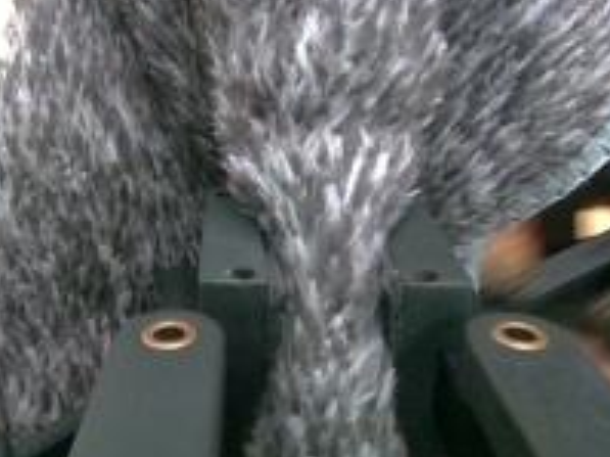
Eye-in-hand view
Determine the distance from pixel (442, 360) to the cloth at pixel (305, 108). Roughly is fine.
37 millimetres

What's the distance to the cloth at pixel (305, 108) from the camera position? Roughly is fine.
90 millimetres

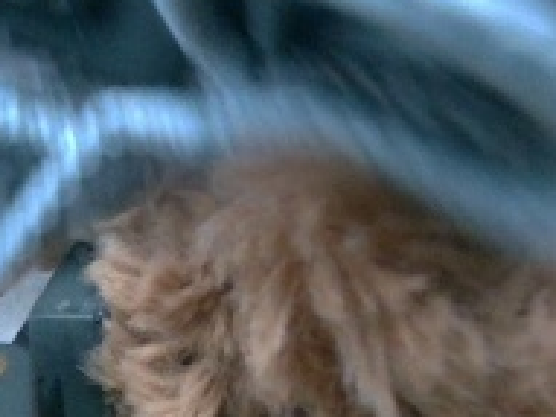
Determine the distance from pixel (339, 91) to pixel (429, 176). Roughly is fine.
13 millimetres

What's the distance to pixel (429, 176) from the camera position? Roughly is fine.
70 millimetres

